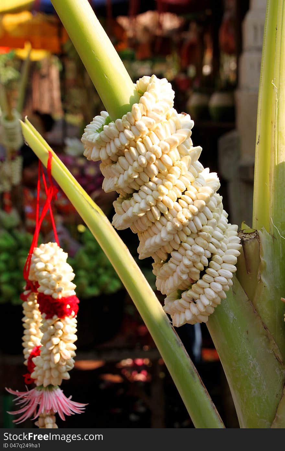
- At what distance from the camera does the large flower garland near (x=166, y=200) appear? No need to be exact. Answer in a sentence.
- The large flower garland near (x=166, y=200) appears at a camera distance of 22 in.
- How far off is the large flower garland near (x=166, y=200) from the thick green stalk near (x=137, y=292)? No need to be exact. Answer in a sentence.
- Measured point to point, the thick green stalk near (x=137, y=292) and the large flower garland near (x=166, y=200) are 4 in apart.
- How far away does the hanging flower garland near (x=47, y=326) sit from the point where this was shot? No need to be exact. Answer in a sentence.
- The scene depth at the hanging flower garland near (x=47, y=326) is 25 in.
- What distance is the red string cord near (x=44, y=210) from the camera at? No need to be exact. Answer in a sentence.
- The red string cord near (x=44, y=210) sits 26 in from the camera.
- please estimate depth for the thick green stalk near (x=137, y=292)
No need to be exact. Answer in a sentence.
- The thick green stalk near (x=137, y=292) appears at a camera distance of 24 in.
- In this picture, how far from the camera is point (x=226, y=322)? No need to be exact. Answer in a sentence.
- The scene depth at point (x=226, y=322) is 23 in.
